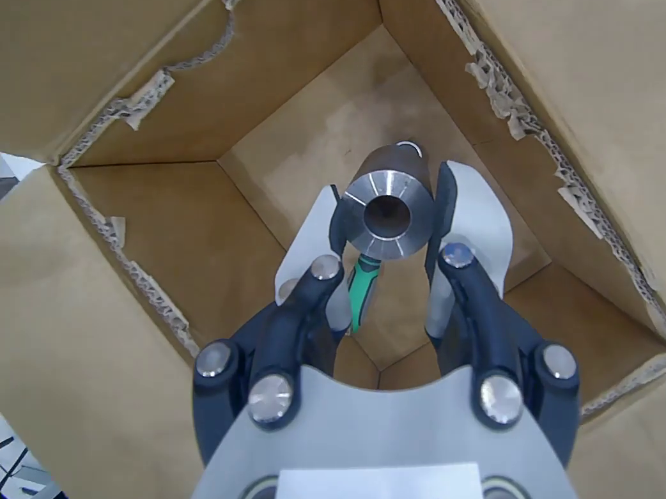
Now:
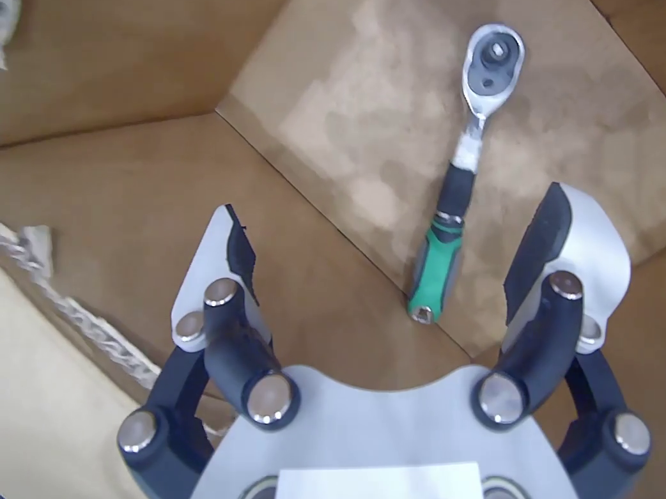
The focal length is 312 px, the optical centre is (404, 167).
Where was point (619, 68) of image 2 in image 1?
[478, 171]
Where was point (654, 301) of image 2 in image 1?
hidden
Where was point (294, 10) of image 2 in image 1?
[289, 108]
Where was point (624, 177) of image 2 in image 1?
hidden
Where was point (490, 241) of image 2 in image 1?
[397, 276]
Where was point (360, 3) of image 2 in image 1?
[332, 112]
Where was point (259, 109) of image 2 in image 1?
[250, 165]
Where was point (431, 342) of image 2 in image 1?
[347, 352]
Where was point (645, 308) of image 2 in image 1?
hidden
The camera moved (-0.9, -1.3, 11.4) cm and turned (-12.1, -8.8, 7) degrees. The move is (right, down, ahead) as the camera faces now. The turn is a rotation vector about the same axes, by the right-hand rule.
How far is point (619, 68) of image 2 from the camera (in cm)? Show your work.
In image 1: (478, 171)
Lens distortion: too large to triangulate
Depth: about 17.5 cm
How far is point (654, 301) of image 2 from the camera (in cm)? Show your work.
In image 1: hidden, so can't triangulate
Depth: about 17.9 cm
